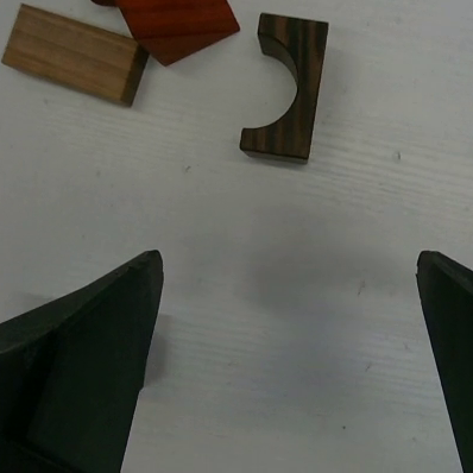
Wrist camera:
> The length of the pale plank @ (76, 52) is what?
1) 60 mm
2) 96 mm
1)
